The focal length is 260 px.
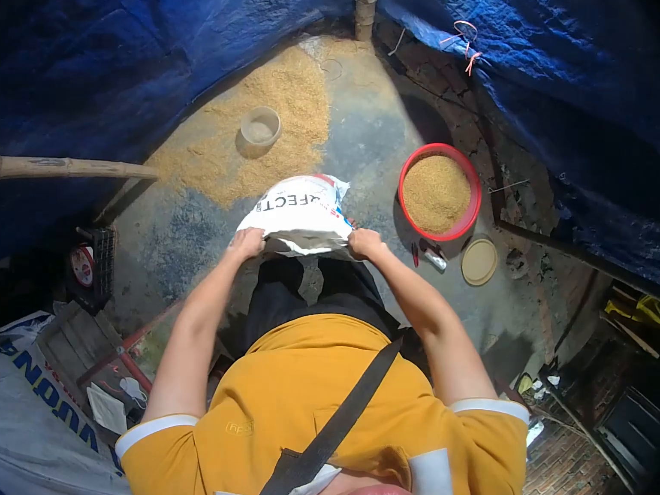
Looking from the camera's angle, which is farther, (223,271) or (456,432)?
(223,271)

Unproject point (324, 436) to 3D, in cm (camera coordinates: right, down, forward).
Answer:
(-0.2, 16.1, 18.2)

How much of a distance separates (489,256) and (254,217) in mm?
1320

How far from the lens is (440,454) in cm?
13.0

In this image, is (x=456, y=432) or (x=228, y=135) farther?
(x=228, y=135)

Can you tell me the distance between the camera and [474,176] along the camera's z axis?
1.146 m

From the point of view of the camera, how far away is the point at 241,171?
115.7 centimetres

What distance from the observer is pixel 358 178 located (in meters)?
1.226

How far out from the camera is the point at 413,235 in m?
1.286

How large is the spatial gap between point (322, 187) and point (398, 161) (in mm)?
486

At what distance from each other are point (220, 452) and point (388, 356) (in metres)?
0.219

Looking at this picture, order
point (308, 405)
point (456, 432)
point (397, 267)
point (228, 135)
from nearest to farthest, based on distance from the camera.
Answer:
1. point (456, 432)
2. point (308, 405)
3. point (397, 267)
4. point (228, 135)

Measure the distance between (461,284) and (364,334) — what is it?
4.118ft

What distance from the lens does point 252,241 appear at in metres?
0.550

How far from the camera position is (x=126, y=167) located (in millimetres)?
815

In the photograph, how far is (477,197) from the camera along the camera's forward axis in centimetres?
116.6

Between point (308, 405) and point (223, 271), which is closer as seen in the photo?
point (308, 405)

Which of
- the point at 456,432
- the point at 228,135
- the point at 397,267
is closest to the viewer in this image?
the point at 456,432

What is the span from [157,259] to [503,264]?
2.032 metres

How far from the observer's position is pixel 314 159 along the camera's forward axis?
3.887 ft

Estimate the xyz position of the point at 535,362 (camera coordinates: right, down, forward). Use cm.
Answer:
(174.7, 95.7, 155.3)

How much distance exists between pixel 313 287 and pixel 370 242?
799 mm

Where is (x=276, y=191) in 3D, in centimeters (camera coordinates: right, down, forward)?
(-16.8, -17.9, 81.6)
